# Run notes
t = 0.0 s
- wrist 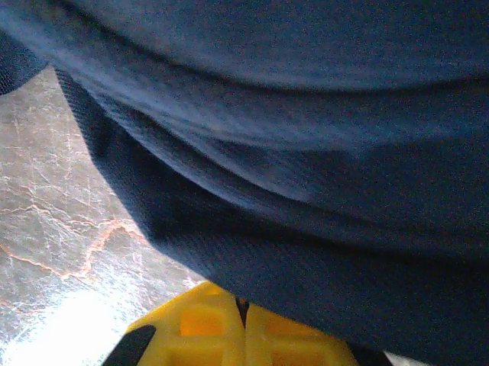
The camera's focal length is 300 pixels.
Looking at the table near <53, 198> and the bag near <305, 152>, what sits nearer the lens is the bag.
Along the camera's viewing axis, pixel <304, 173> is 3.4 in out.
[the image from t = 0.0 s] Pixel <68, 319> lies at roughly 6.9 in from the camera.
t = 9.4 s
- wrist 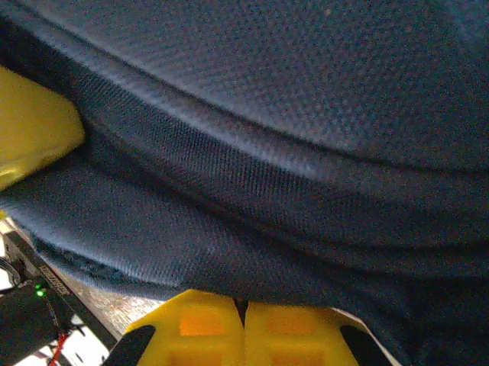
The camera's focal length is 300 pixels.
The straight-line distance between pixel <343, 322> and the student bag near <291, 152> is 1.5 in.
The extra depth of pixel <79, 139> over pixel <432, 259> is 0.9 in.
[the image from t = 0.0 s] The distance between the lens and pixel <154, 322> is 2.5 in.
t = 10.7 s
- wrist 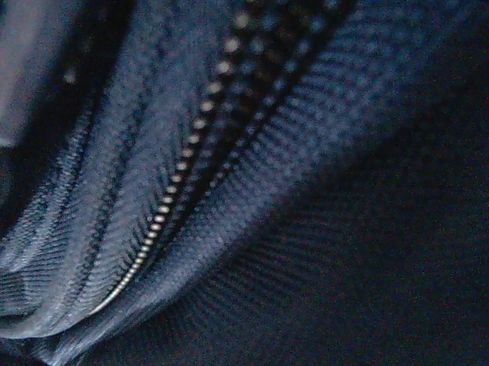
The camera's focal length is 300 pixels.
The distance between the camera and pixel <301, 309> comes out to 2.8 in.
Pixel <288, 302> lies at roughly 2.9 in from the camera.
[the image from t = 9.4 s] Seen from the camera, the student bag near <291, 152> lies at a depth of 2.7 in.
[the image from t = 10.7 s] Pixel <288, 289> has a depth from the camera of 2.8 in.
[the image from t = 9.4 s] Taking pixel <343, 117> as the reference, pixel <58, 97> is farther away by 1.3 in.
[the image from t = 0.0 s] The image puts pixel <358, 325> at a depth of 2.6 in.
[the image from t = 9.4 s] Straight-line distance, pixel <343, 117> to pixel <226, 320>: 2.0 in.
